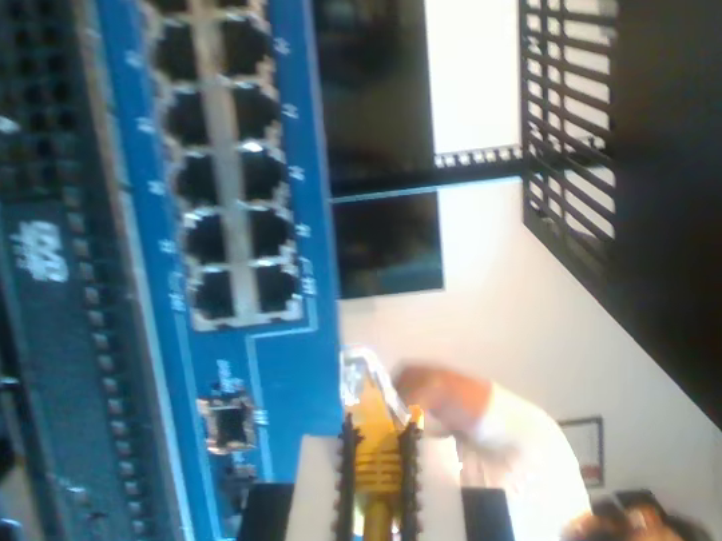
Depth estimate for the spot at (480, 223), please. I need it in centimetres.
approximately 326.0 centimetres
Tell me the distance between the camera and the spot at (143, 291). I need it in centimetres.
approximately 18.6 centimetres
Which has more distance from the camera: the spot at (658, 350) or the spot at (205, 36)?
the spot at (658, 350)
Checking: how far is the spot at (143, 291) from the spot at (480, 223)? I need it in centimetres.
approximately 312.5 centimetres
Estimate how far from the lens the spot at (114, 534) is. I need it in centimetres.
approximately 19.9 centimetres
